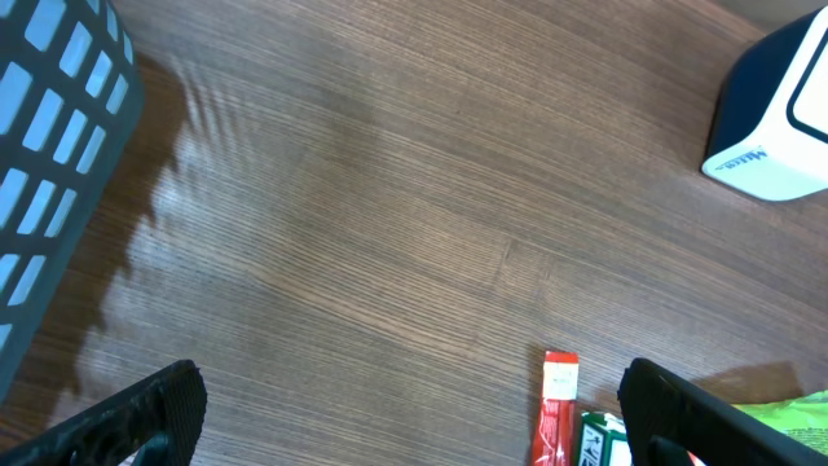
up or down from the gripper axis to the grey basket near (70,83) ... Up.
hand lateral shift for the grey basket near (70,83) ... Left 15.7 centimetres.
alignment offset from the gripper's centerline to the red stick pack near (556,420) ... Right 10.2 centimetres, down 17.9 centimetres.
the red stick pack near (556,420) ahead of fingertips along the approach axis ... 14.0 centimetres.
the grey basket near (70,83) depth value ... 19.0 centimetres.
